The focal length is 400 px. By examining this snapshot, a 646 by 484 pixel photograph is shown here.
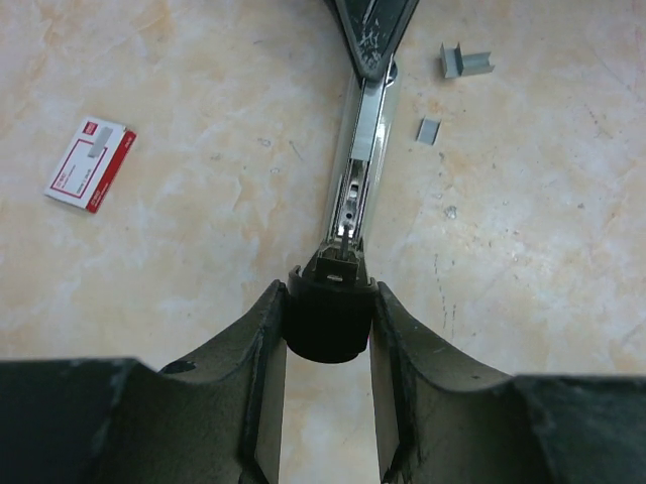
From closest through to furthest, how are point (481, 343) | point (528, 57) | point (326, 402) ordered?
point (326, 402)
point (481, 343)
point (528, 57)

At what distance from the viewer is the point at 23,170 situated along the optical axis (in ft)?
0.988

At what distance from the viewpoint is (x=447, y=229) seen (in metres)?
0.272

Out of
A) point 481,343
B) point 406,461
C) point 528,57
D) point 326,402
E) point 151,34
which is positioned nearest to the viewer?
point 406,461

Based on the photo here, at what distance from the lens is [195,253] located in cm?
27.8

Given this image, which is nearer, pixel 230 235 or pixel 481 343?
pixel 481 343

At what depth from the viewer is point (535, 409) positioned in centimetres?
3.2

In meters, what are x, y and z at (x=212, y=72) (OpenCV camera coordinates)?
(-0.093, -0.137, 0.314)

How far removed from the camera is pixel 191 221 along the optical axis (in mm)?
284

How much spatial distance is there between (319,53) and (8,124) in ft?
0.836

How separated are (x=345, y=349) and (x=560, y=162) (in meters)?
0.266

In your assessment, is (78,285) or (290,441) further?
(78,285)

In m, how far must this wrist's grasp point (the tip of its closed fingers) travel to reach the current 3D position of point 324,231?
0.130

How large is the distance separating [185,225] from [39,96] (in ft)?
0.567

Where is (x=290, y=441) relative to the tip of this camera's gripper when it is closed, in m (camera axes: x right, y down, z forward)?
(-0.007, 0.010, -0.092)

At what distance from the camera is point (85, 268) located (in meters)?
0.279

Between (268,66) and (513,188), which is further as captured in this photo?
(268,66)

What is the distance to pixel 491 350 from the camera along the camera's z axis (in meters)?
0.251

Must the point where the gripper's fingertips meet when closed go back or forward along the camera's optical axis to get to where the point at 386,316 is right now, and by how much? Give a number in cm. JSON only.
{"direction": "back", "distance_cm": 3.6}

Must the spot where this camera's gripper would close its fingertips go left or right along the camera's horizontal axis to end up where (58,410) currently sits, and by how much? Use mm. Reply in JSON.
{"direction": "left", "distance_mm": 24}

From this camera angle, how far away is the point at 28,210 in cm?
29.3

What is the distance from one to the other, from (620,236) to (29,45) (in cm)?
48.3

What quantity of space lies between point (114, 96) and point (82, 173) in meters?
0.074

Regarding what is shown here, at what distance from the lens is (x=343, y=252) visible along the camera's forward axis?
0.426 feet

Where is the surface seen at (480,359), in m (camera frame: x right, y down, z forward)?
(0.098, 0.075, 0.250)

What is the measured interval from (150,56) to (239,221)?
165 mm

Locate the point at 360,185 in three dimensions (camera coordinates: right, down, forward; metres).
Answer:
(0.022, -0.039, 0.266)
